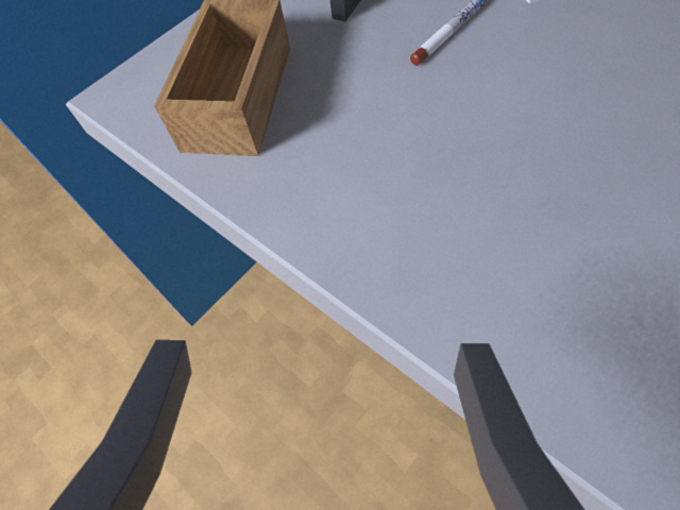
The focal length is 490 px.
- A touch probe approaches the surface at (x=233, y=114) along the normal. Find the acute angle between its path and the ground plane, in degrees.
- approx. 1 degree
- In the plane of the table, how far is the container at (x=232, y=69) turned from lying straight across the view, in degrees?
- approx. 81 degrees
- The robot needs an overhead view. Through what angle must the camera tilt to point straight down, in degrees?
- approx. 31 degrees
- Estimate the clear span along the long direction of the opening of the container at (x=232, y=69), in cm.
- approx. 8.4 cm
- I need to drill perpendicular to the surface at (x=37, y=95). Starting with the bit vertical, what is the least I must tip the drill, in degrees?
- approx. 90 degrees
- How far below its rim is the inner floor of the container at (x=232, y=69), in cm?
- approx. 3.1 cm
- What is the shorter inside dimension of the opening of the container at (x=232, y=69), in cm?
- approx. 3.8 cm
